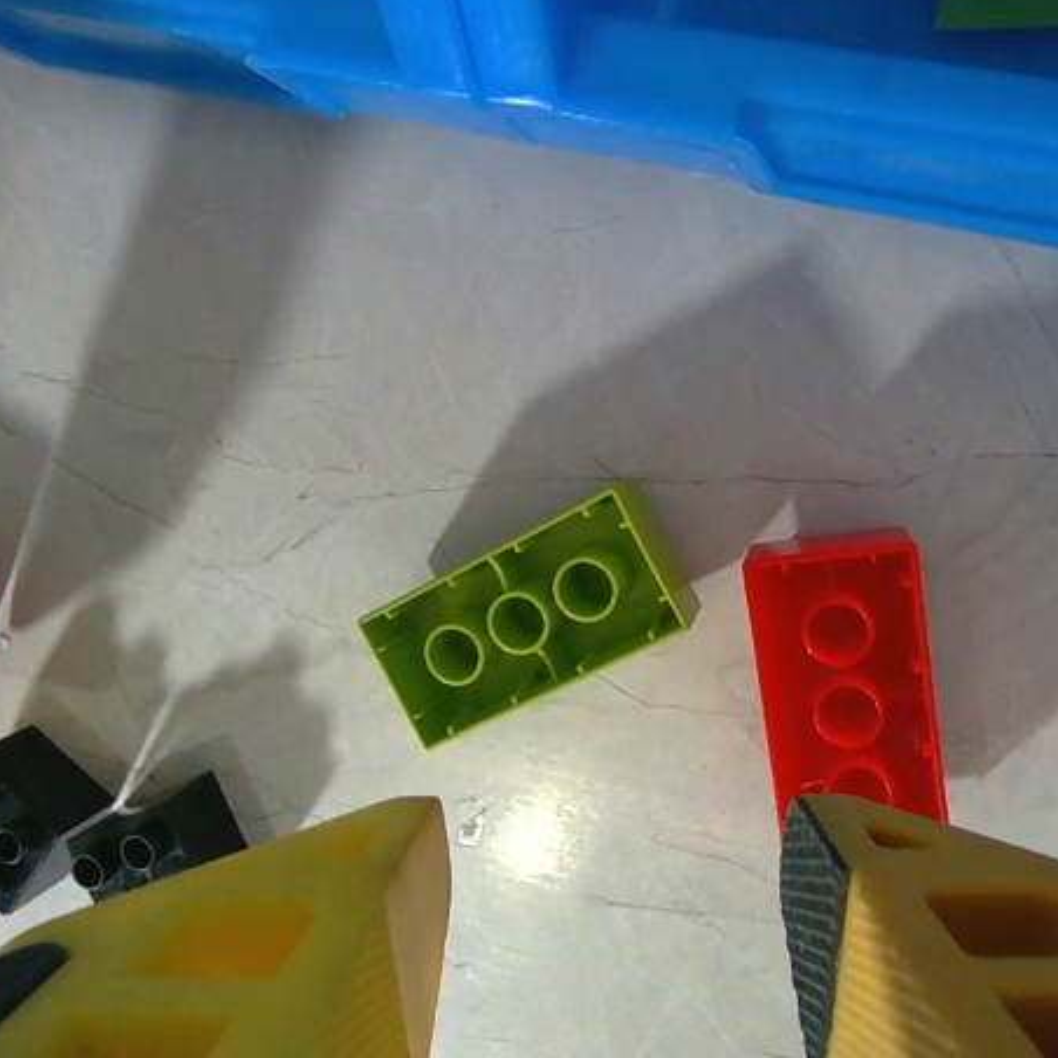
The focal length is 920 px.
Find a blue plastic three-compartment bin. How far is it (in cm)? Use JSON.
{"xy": [771, 62], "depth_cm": 13.0}
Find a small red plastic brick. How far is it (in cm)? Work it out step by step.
Position in the image: (834, 602)
Edges: (761, 692), (931, 673)
Apparent size = sqrt((931 - 761)^2 + (692 - 673)^2) = 171 px
True size ≈ 3.1 cm
Distance from the camera = focal length * true size / apparent size = 920 * 3.1 / 171 = 16.7 cm
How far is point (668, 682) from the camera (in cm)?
20.3
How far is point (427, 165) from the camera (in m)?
0.201
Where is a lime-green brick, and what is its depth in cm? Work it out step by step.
Position in the image: (591, 588)
Edges: (394, 685), (670, 547)
Apparent size = sqrt((670 - 394)^2 + (685 - 547)^2) = 309 px
True size ≈ 6.5 cm
Distance from the camera = focal length * true size / apparent size = 920 * 6.5 / 309 = 19.4 cm
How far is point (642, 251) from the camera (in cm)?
19.2
